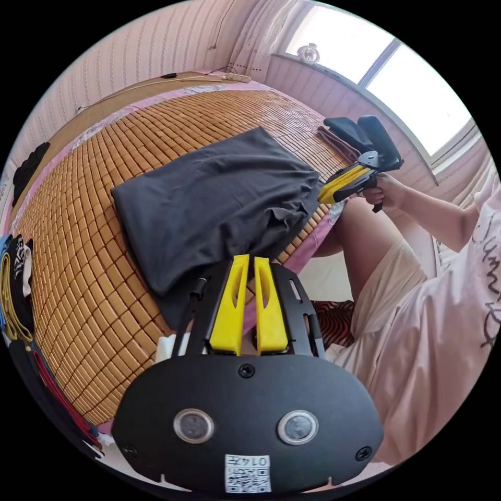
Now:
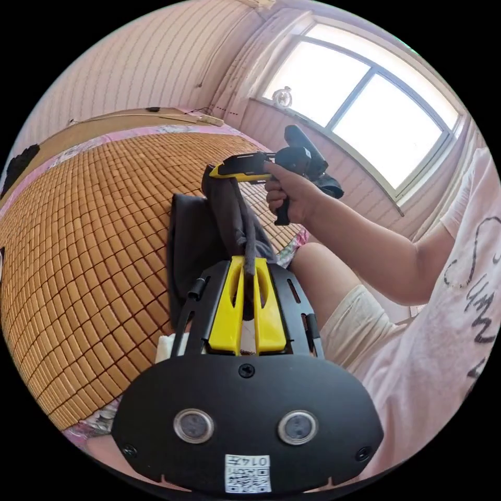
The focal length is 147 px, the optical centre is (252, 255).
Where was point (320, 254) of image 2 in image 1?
[369, 208]
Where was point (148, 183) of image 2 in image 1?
[202, 139]
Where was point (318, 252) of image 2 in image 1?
[367, 207]
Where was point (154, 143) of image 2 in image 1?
[189, 103]
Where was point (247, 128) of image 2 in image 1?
[273, 82]
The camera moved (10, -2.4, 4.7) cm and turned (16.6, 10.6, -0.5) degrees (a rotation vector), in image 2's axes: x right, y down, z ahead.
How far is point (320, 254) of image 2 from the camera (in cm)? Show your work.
In image 1: (369, 208)
Lens distortion: too large to triangulate
Depth by eye ≈ 42.9 cm
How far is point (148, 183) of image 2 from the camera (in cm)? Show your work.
In image 1: (202, 139)
Lens distortion: too large to triangulate
Depth by eye ≈ 35.6 cm
